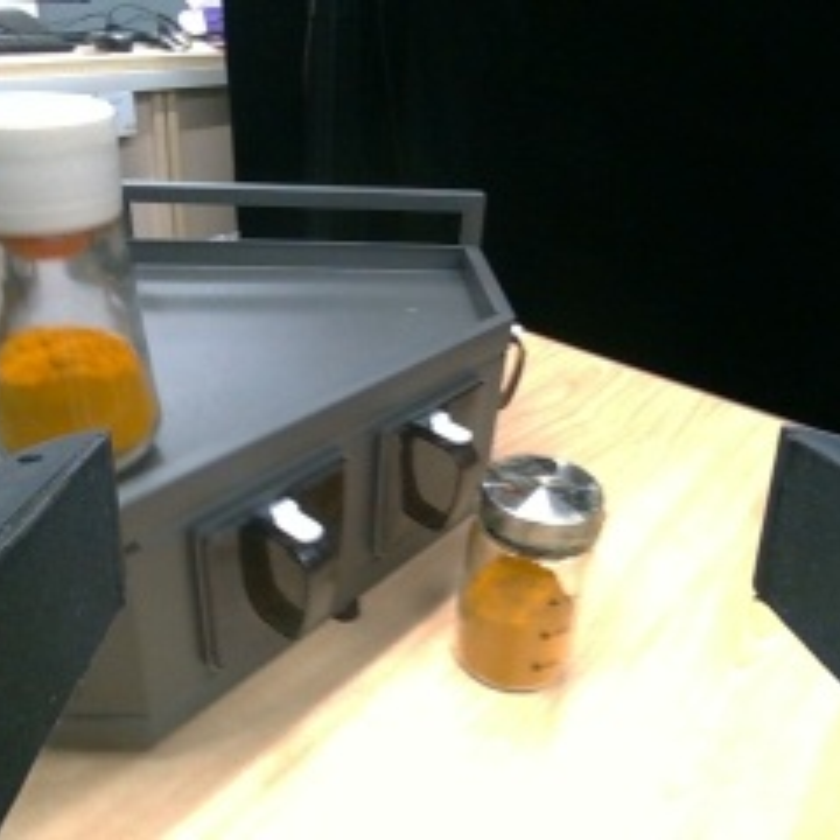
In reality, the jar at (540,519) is 1.7 inches wide.
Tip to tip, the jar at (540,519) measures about 3.9 inches.
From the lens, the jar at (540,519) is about 11.1 inches away.
